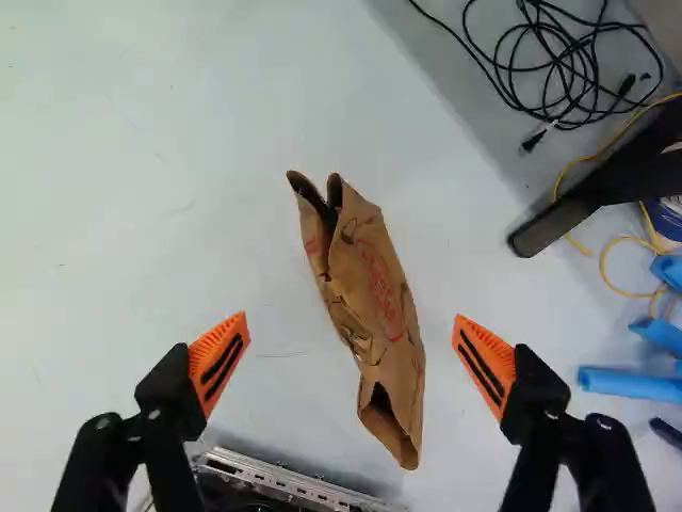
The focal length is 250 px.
Question: How much distance separates the camera from the spot at pixel 292,302? No need to be exact.
Answer: 62cm

Question: What's the distance from my viewpoint to the spot at pixel 499,325? No need to be exact.
Answer: 64cm

Question: Measured from the camera, is the spot at pixel 238,217 farther than the spot at pixel 539,380?
Answer: yep

Question: How far from the camera would you say the spot at pixel 635,368 is? No need to be exact.
Answer: 66cm

Question: Say whether the spot at pixel 322,124 is located less than 100cm from the camera that shot this.
Answer: yep

